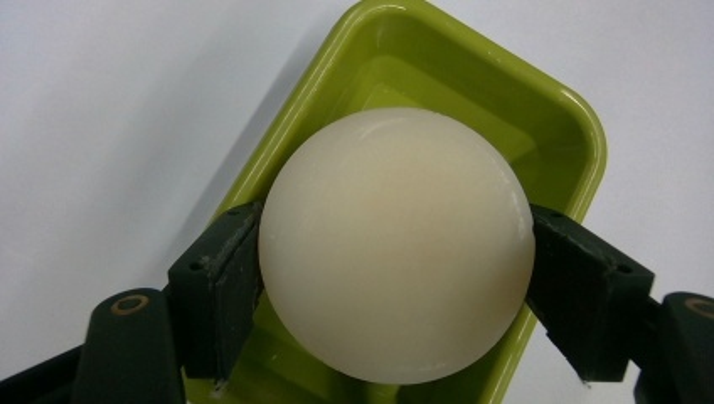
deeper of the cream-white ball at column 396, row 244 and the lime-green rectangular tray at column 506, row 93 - The lime-green rectangular tray.
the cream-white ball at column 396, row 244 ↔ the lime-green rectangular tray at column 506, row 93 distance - 7 centimetres.
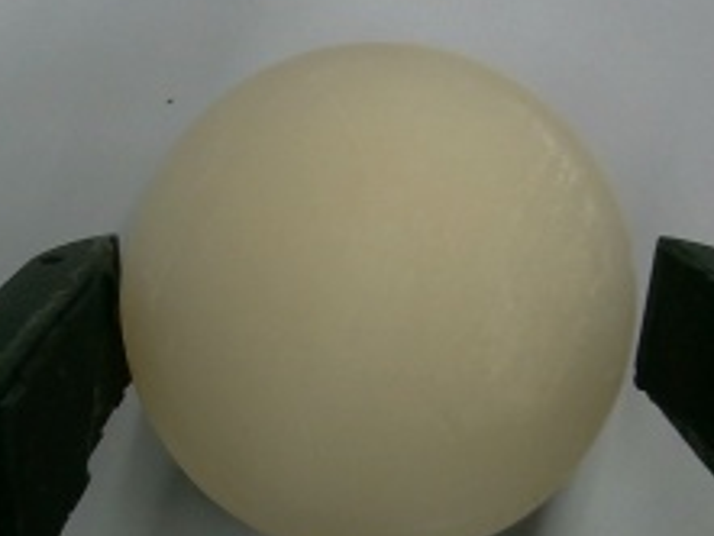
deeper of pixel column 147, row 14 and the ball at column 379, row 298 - Pixel column 147, row 14.
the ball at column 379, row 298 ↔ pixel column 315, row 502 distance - 3 centimetres.
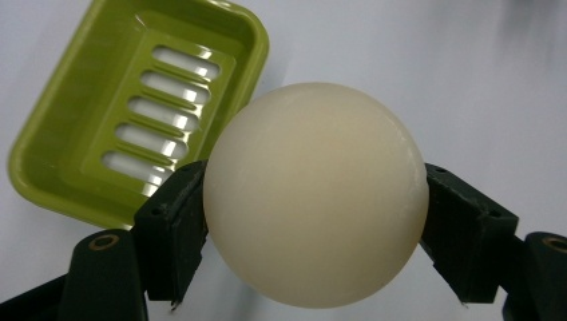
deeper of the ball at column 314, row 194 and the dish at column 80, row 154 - The dish.
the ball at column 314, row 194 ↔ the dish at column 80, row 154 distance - 15 centimetres.
